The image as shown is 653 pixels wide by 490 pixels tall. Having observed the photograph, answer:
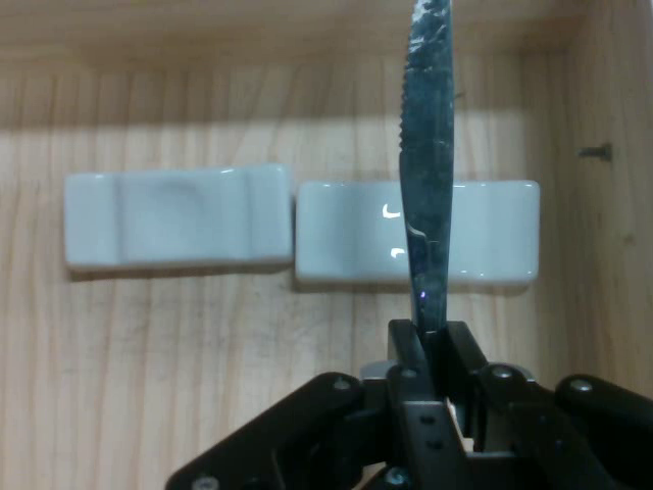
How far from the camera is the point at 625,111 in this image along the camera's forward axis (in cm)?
23.2

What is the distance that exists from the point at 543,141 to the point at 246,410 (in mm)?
188

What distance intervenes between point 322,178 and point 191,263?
75mm

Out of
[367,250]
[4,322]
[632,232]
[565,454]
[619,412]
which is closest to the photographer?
[565,454]

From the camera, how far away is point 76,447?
28.5 centimetres

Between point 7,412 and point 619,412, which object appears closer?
point 619,412

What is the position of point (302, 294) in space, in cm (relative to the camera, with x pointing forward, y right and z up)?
(29.1, -1.2, -2.4)

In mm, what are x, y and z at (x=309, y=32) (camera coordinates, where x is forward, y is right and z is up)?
(291, -8, 100)

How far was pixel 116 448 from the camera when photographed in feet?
0.929

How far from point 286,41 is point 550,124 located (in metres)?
0.133

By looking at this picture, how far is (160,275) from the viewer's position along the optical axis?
29.9cm

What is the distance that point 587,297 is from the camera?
0.906 feet

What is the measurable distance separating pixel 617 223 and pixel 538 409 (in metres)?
0.151

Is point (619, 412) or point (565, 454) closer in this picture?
point (565, 454)

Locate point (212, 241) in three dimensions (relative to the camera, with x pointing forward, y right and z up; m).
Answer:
(0.285, -0.053, 0.001)

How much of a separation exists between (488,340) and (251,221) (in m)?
0.121

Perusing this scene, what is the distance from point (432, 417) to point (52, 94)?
0.289 meters

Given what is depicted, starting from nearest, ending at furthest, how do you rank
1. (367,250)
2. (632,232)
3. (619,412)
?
(619,412) < (632,232) < (367,250)

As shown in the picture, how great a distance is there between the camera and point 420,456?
0.100 metres

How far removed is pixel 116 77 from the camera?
1.063ft

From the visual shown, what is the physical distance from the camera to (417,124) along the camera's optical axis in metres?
0.167

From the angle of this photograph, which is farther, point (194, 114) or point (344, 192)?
point (194, 114)

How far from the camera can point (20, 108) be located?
12.84 inches
